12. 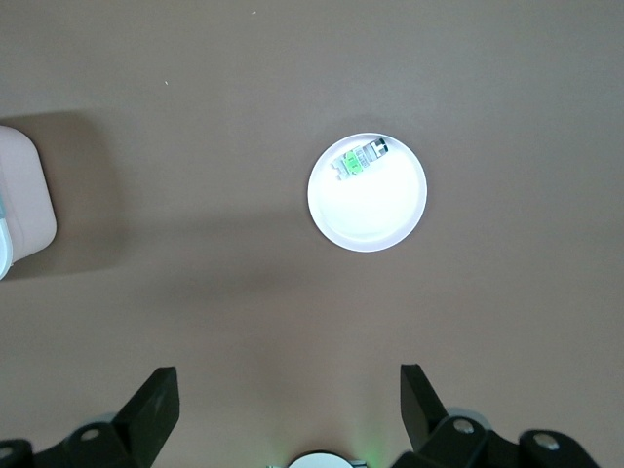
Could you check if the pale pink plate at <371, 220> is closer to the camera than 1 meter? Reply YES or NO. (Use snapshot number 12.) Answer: YES
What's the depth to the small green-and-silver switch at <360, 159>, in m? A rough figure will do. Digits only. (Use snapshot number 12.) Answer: 0.56
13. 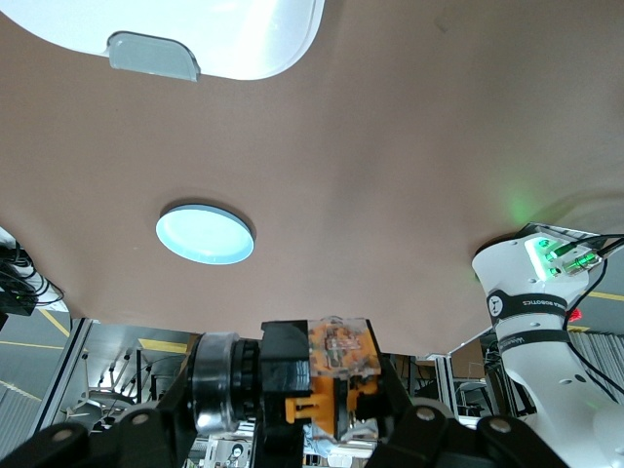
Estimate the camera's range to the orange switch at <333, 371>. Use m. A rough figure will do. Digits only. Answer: 0.12
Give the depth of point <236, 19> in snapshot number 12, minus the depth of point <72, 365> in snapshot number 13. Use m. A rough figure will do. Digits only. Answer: -0.62
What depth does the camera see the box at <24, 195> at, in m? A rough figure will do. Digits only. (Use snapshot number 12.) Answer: 0.53
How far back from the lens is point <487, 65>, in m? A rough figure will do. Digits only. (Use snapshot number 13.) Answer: 0.43
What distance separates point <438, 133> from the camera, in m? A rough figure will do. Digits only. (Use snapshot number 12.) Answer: 0.58
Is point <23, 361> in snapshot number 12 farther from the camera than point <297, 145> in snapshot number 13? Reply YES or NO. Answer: YES
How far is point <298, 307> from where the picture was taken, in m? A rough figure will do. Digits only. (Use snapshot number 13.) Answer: 1.00
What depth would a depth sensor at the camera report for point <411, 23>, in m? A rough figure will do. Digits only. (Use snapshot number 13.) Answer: 0.40
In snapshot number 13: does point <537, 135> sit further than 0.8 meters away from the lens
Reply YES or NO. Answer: NO
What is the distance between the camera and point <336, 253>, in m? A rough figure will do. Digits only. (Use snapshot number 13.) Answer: 0.78
